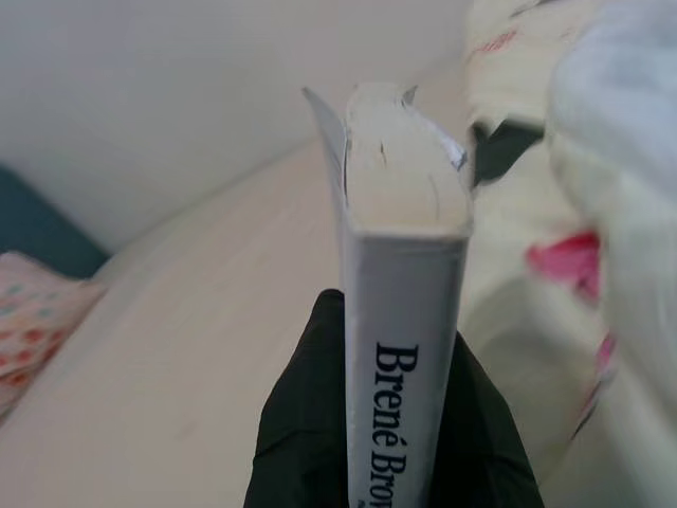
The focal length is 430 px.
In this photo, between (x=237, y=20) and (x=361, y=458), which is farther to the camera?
(x=237, y=20)

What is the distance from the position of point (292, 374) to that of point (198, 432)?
43.0cm

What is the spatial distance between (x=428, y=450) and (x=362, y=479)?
0.035 ft

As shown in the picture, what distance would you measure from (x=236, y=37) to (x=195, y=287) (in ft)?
1.642

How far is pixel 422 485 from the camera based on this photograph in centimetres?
6.2

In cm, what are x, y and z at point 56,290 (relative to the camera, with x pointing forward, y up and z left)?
(97.7, -8.7, 65.1)

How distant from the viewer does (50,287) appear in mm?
984

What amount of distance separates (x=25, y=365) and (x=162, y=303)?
1.146ft

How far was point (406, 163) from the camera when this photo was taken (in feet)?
0.212

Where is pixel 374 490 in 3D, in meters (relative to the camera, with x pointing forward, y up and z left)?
(0.062, -0.034, -0.005)

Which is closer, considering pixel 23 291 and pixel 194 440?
pixel 194 440

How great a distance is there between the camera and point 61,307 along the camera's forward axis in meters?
0.947

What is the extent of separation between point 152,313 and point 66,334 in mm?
291

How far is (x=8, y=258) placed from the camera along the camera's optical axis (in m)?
1.065

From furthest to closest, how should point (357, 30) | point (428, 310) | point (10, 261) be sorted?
point (10, 261), point (357, 30), point (428, 310)

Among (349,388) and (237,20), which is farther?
(237,20)

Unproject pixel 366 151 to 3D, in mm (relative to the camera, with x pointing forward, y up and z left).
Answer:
(67, 16, -4)

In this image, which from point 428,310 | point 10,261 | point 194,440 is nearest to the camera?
point 428,310

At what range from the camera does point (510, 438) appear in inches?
2.52

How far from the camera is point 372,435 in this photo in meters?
0.059

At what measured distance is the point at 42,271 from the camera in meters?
1.032

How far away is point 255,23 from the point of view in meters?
0.839

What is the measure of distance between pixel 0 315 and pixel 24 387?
0.186m
